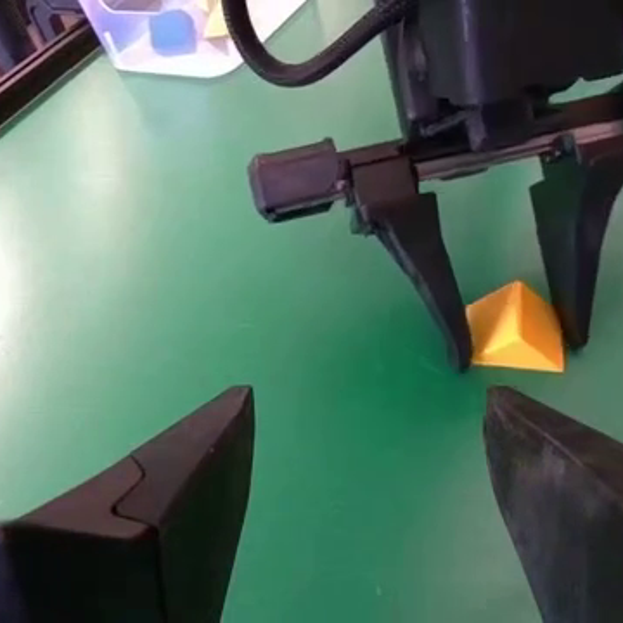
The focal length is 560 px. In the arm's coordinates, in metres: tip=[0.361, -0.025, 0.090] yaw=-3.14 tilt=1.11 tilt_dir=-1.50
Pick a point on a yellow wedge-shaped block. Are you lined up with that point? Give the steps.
Yellow wedge-shaped block: pixel (514, 321)
Going straight down, the gripper lands at: (399, 584)
Offset right in the picture ≈ 0.053 m
Offset up in the picture ≈ 0.088 m
Picture right, in the arm's axes = (cos(yaw), sin(yaw)) = (cos(-3.14), sin(-3.14)) = (-1.000, -0.002)
Picture up, in the arm's axes = (-sin(yaw), cos(yaw)) = (0.002, -1.000)
Move = offset right × picture right + offset up × picture up = 0.053 × (-1.000, -0.002) + 0.088 × (0.002, -1.000) = (-0.053, -0.088) m
Target = tip + move = (0.361, -0.025) + (-0.053, -0.088) = (0.308, -0.113) m
Length of the move = √((-0.053)² + (-0.088)²) = 0.103 m
Lined up (within 0.02 m)? 0.103 ≥ 0.02, so no
